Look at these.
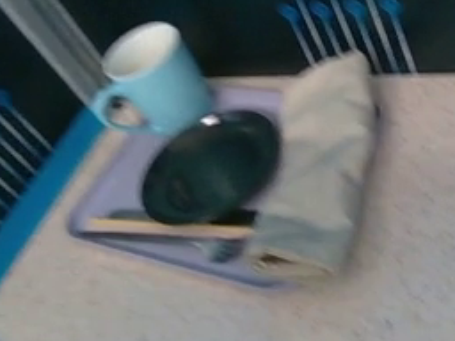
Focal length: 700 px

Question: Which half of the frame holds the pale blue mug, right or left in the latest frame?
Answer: Left

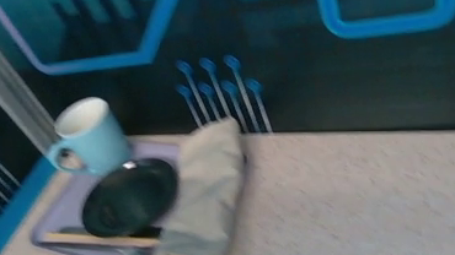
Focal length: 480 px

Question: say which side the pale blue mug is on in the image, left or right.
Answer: Left

